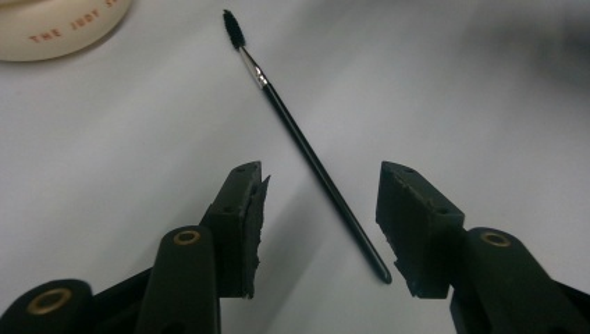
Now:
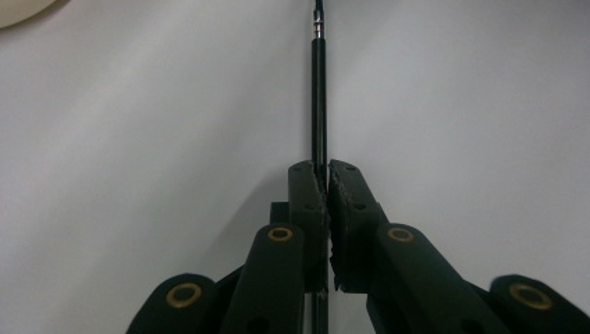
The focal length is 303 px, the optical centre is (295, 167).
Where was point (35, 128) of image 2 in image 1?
[68, 137]
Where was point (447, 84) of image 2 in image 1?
[396, 116]
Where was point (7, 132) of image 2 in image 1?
[43, 140]
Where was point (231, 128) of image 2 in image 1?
[234, 142]
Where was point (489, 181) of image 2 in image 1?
hidden
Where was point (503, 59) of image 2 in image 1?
[434, 100]
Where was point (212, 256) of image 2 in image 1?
hidden
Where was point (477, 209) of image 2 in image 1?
hidden
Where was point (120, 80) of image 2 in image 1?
[144, 102]
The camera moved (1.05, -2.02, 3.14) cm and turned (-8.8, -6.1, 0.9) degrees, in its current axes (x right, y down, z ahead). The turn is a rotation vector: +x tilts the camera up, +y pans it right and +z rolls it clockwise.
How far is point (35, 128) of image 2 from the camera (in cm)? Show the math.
Match in image 1: (68, 137)
Lens distortion: small
Without the rotation = (68, 137) rotated by (8.8, 6.1, -0.9) degrees = (109, 96)
Disparity in x = 109 − 35 = 74 px
Pixels from centre = 109 − 295 = -186 px
Depth = (focal length × move right − pixels from centre × move ahead) ÷ disparity = (303 × 1.05 − (-186) × 3.14) ÷ 74 = (318.15 − (-584.04)) ÷ 74 = 902.19 ÷ 74 = 12.2 cm
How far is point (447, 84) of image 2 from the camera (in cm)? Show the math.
Match in image 1: (396, 116)
Lens distortion: small
Without the rotation = (396, 116) rotated by (8.8, 6.1, -0.9) degrees = (437, 61)
Disparity in y = 61 − 84 = -23 px
Pixels from centre = 61 − 167 = -106 px
Depth = (focal length × move down − pixels from centre × move ahead) ÷ disparity = (303 × (-2.02) − (-106) × 3.14) ÷ (-23) = (-612.06 − (-332.84)) ÷ (-23) = -279.22 ÷ (-23) = 12.1 cm
